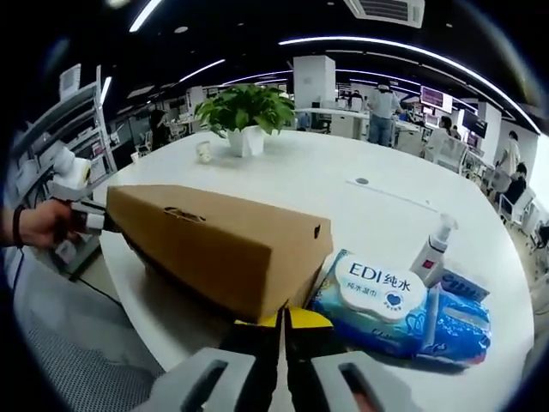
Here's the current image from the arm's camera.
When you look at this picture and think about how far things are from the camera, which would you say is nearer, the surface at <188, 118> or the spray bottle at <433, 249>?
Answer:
In this photo, of the surface at <188, 118> and the spray bottle at <433, 249>, the one closer to the camera is the spray bottle at <433, 249>.
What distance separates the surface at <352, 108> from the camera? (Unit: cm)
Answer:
In camera coordinates, the surface at <352, 108> has a depth of 415.2 centimetres.
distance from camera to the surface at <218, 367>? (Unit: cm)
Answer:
The z-distance from the camera to the surface at <218, 367> is 4.9 centimetres.
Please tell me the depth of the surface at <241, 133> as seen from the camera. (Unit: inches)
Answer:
Seen from the camera, the surface at <241, 133> lies at a depth of 24.1 inches.
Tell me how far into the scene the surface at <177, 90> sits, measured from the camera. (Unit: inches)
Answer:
Looking through the camera, the surface at <177, 90> is about 171.6 inches away.
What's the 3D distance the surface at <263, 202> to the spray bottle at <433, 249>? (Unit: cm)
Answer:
The estimated distance from the spray bottle at <433, 249> to the surface at <263, 202> is 34.8 centimetres.
